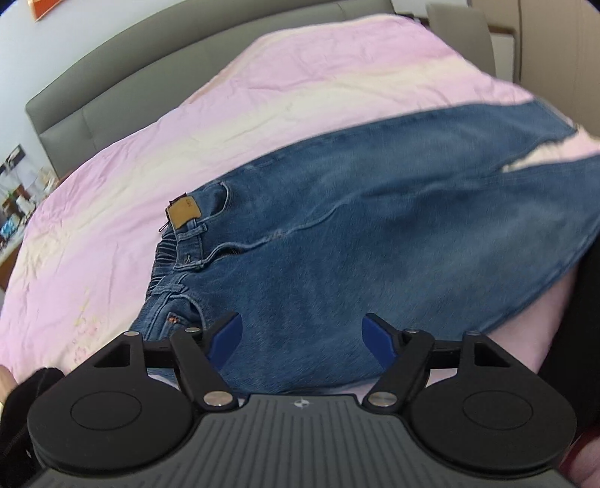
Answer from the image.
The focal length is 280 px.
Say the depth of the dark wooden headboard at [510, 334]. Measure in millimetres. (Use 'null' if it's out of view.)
null

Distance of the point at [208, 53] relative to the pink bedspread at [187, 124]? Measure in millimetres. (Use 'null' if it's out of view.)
520

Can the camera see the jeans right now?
Yes

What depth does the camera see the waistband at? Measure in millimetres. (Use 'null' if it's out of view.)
412

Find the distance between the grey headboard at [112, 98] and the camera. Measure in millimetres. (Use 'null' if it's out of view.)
926

